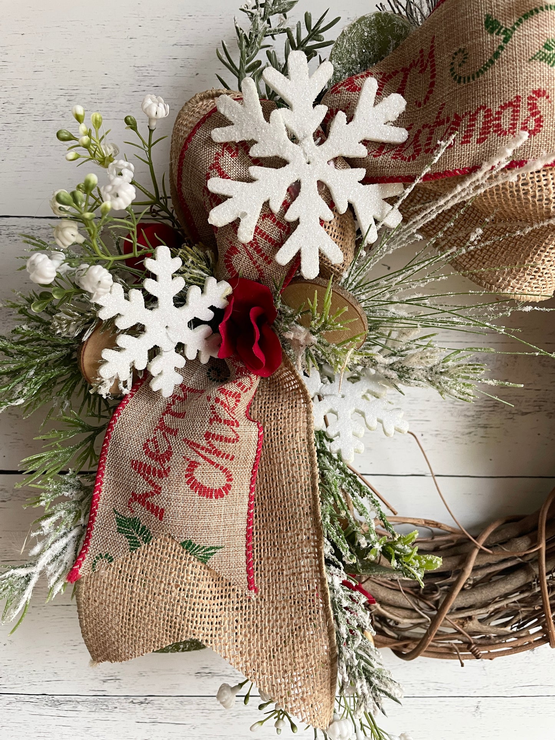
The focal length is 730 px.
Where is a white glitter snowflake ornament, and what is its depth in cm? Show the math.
Pixel: (305, 162)
Edge pixels: (302, 53), (302, 275)
Span in the image = 275 - 53 = 222 px
Physical span: about 10.2 cm
Depth = focal length * physical span / span in the image = 730 * 10.2 / 222 = 33.5 cm
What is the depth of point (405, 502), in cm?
46.1
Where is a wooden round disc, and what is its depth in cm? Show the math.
Pixel: (337, 303)
Edge pixels: (289, 284), (367, 331)
Span in the image = sqrt((367 - 289)^2 + (331 - 284)^2) = 91 px
Physical span: about 4.3 cm
Depth = focal length * physical span / span in the image = 730 * 4.3 / 91 = 34.5 cm
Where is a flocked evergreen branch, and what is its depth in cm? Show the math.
Pixel: (357, 648)
Edge pixels: (328, 542), (380, 735)
Span in the image = sqrt((380 - 328)^2 + (735 - 542)^2) = 200 px
Physical span: about 10.1 cm
Depth = focal length * physical span / span in the image = 730 * 10.1 / 200 = 36.9 cm
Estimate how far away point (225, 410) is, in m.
0.339
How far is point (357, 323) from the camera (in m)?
0.334
